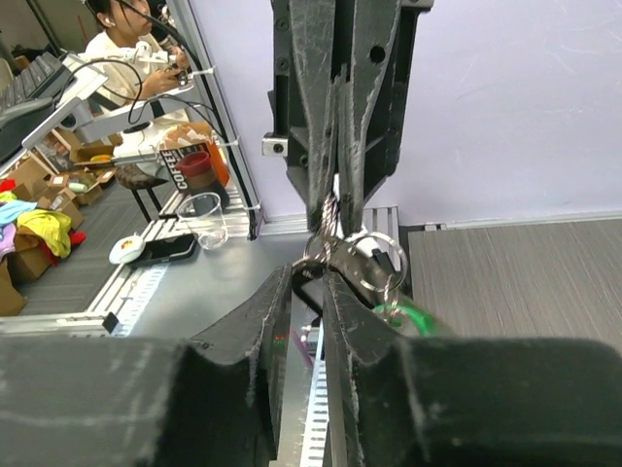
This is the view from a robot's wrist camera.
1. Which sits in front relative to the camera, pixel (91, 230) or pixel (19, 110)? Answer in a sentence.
Between pixel (91, 230) and pixel (19, 110), the one closer to the camera is pixel (19, 110).
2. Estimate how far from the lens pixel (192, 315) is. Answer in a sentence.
Pixel (192, 315) is at a depth of 66 cm.
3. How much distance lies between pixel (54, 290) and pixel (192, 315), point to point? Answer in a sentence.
Pixel (54, 290) and pixel (192, 315) are 194 cm apart.
